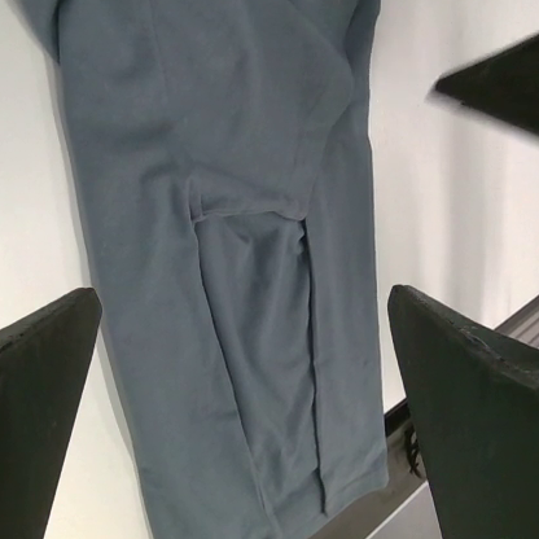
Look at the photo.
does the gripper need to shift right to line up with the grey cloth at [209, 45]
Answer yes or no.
no

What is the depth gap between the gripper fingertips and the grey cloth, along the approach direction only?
216 millimetres

